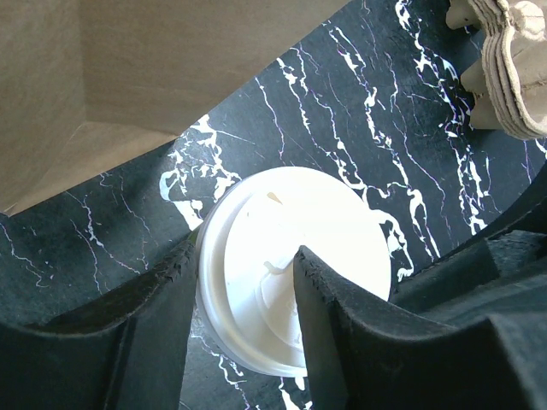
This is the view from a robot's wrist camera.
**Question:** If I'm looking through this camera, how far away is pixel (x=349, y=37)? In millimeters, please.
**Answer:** 338mm or so.

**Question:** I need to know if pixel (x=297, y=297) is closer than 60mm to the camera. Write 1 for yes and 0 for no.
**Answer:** 0

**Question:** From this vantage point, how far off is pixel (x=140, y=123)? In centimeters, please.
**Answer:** Its depth is about 19.2cm.

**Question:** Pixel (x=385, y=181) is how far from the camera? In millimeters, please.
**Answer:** Pixel (x=385, y=181) sits about 335mm away.

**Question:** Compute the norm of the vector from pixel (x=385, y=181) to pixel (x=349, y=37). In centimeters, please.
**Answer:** I'd say 13.4cm.

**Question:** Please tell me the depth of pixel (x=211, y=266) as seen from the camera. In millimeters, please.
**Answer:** Roughly 137mm.

